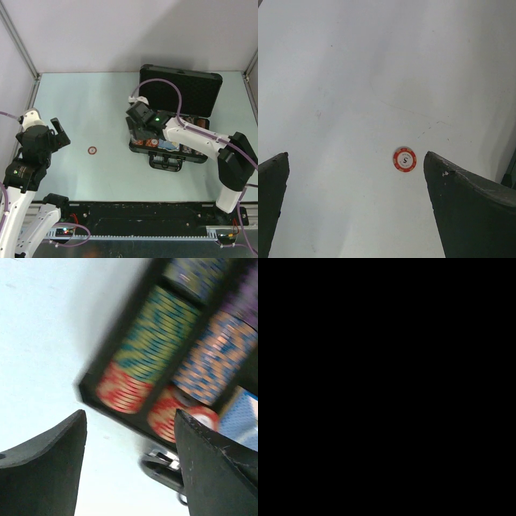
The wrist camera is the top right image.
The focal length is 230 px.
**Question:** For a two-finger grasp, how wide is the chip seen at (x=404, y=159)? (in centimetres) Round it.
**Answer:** Roughly 4 cm.

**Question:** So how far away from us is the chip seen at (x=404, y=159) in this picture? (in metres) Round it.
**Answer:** It's roughly 0.38 m from the lens.

